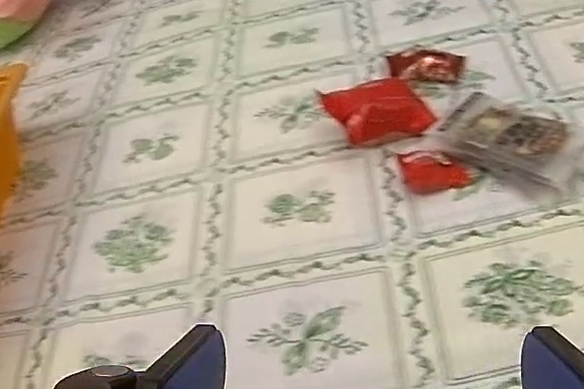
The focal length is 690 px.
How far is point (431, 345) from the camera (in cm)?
29.4
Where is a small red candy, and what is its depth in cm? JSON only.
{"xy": [423, 170], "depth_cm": 35.5}
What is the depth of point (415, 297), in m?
0.32
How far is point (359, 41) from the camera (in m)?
0.48
